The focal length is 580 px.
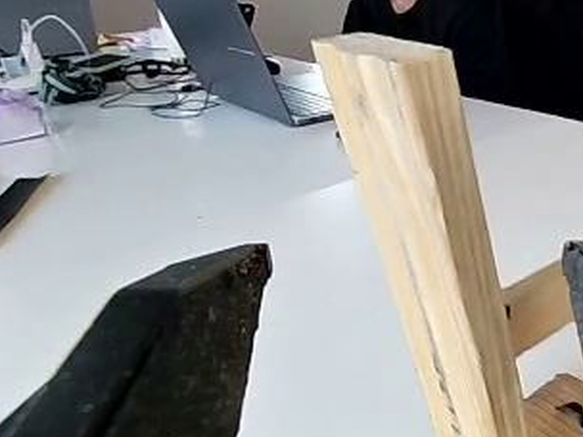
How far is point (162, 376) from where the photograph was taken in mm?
68

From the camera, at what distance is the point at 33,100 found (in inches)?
40.95

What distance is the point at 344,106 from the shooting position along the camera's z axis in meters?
0.17

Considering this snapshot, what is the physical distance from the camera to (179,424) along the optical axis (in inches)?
2.77

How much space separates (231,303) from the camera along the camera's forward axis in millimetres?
87

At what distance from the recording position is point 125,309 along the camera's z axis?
0.07m

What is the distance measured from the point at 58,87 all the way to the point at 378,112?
3.731ft

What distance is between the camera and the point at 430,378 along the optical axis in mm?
198

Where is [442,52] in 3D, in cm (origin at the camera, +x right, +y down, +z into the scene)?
(3.8, -4.2, 14.2)

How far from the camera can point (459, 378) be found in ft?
0.60

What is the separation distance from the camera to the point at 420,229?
0.529 ft

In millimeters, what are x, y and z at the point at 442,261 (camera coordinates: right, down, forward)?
(43, 12, 161)

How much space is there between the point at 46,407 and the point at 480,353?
13.8 centimetres

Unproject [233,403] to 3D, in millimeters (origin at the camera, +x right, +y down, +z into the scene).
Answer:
(-8, 27, 87)

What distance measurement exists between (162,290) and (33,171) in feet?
2.78
